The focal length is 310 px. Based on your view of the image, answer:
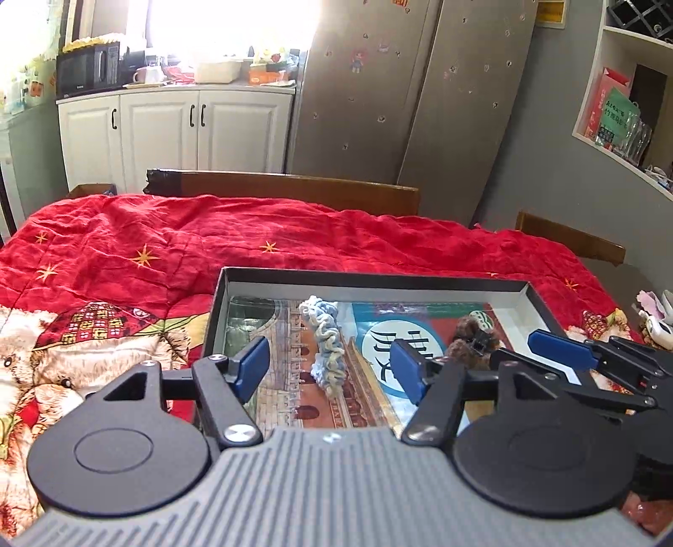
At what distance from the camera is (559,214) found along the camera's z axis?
0.979m

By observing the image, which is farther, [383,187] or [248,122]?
[248,122]

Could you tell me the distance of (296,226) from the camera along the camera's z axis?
358mm

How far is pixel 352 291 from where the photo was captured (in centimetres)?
27.1

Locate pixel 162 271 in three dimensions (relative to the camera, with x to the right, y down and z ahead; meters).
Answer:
(-0.162, 0.004, 0.268)

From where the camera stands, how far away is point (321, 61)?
0.932 metres

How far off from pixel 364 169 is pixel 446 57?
582 mm

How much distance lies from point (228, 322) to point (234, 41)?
6.102ft

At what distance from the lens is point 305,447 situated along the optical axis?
5.1 centimetres

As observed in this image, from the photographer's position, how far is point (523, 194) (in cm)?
117.1

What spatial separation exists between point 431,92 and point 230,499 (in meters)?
1.299

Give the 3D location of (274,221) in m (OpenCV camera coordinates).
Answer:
(-0.070, -0.054, 0.364)

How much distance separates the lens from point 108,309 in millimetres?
221

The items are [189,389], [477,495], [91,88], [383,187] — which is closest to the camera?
[477,495]

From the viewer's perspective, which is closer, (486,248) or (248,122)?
(486,248)

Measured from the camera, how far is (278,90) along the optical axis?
1281 millimetres

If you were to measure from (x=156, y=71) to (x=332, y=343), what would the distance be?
1.706m

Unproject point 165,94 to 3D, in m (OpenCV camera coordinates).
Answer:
(-0.805, -0.828, 1.179)

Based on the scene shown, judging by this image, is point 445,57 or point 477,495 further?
point 445,57

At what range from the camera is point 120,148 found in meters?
1.282

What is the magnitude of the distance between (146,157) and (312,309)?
161.8 centimetres

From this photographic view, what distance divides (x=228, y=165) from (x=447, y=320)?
146.9 centimetres

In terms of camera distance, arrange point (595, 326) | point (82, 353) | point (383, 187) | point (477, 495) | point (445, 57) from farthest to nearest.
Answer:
point (445, 57), point (383, 187), point (595, 326), point (82, 353), point (477, 495)
